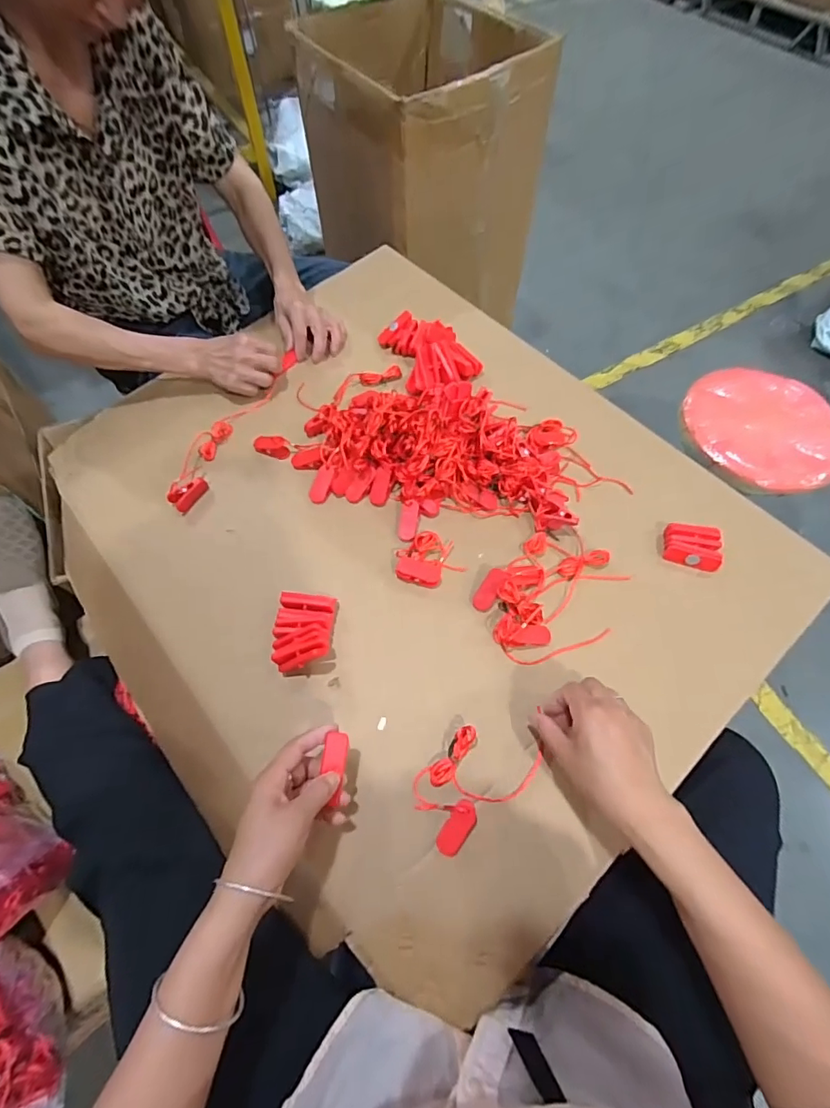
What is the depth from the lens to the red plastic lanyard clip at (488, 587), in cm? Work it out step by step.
Opposite edges: (503, 568), (478, 610)
Real span across the view ≈ 5.4 cm
Span in pixels = √((503 − 478)² + (610 − 568)²) = 49 px
Focal length ≈ 490 px
Distance = focal length × real span ÷ span in pixels = 490 × 5.4 ÷ 49 = 54.0 cm
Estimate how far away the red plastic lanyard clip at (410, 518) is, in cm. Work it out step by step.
Opposite edges: (412, 499), (406, 542)
Real span across the view ≈ 5.1 cm
Span in pixels = √((412 − 406)² + (542 − 499)²) = 43 px
Distance = focal length × real span ÷ span in pixels = 490 × 5.1 ÷ 43 = 58.1 cm
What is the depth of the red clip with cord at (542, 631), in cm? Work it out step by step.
Opposite edges: (497, 621), (603, 639)
Real span across the view ≈ 11.5 cm
Span in pixels = √((603 − 497)² + (639 − 621)²) = 108 px
Distance = focal length × real span ÷ span in pixels = 490 × 11.5 ÷ 108 = 52.2 cm
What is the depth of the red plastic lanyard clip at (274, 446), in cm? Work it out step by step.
Opposite edges: (254, 441), (291, 452)
Real span across the view ≈ 5.1 cm
Span in pixels = √((291 − 254)² + (452 − 441)²) = 39 px
Distance = focal length × real span ÷ span in pixels = 490 × 5.1 ÷ 39 = 64.1 cm
